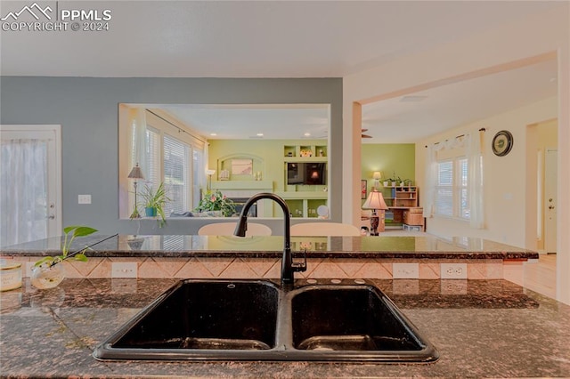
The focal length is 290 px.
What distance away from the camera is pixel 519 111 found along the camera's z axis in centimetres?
482

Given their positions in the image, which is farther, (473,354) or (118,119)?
(118,119)

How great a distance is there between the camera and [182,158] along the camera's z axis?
625cm

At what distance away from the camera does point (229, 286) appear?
41.8 inches

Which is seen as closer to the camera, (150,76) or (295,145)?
(150,76)

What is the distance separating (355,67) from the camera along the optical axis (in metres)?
3.24

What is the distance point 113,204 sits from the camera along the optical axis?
3609mm

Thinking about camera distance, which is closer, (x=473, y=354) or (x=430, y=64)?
(x=473, y=354)

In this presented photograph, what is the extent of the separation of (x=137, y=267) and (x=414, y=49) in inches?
118

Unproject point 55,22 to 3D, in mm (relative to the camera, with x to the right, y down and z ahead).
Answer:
(-1874, -1364, 2377)

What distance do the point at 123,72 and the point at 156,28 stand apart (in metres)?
1.29

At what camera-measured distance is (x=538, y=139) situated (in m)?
5.30

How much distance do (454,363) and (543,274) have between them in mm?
4679

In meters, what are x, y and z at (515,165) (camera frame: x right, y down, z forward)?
(3.91, -0.42, 4.95)

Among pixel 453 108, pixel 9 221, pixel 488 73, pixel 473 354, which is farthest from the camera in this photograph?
pixel 453 108

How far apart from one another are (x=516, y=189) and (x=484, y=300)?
16.9ft

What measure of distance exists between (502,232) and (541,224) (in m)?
0.83

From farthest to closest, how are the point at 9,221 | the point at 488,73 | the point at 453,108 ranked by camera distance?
1. the point at 453,108
2. the point at 9,221
3. the point at 488,73

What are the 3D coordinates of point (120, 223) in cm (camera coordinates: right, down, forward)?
(-205, 43, 362)

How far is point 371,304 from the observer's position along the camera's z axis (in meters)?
0.99

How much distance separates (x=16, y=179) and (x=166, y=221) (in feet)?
6.12

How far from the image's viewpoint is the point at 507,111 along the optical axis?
5.06 meters

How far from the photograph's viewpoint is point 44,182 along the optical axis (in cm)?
358
